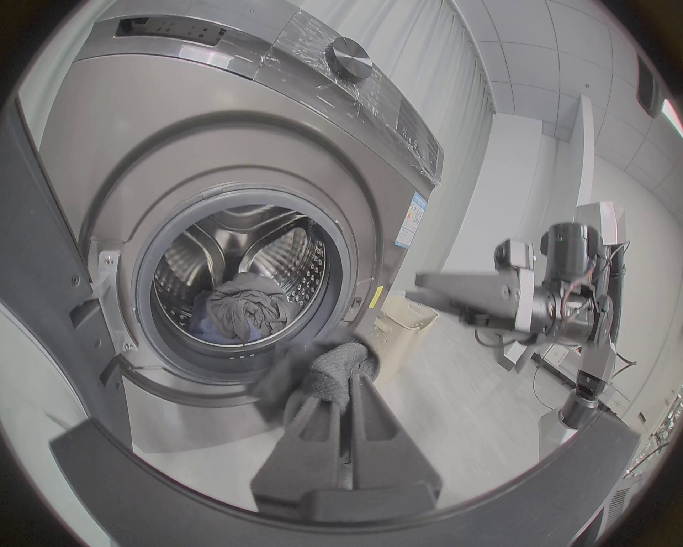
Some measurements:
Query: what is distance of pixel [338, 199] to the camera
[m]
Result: Approximately 0.247 meters.
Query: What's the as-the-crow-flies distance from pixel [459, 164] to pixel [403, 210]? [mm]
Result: Approximately 1804 millimeters.
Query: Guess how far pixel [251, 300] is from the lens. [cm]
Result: Approximately 38.0 centimeters.
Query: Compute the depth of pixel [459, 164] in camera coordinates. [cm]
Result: Approximately 145.3 centimeters.
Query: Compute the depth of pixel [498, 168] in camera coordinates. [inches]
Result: Approximately 67.7 inches.
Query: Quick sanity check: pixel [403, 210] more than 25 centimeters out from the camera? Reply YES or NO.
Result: YES.
